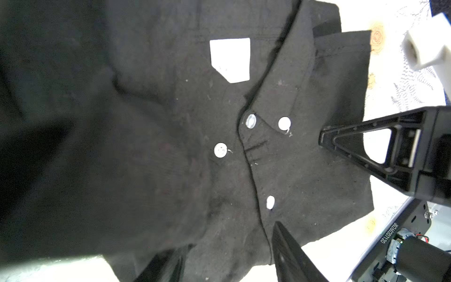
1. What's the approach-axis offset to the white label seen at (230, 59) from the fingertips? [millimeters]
77
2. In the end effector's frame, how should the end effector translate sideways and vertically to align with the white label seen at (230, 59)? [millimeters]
right by 2, up by 84
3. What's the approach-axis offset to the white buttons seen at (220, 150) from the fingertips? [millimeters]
54
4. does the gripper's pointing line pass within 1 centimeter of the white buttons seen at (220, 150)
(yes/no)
no
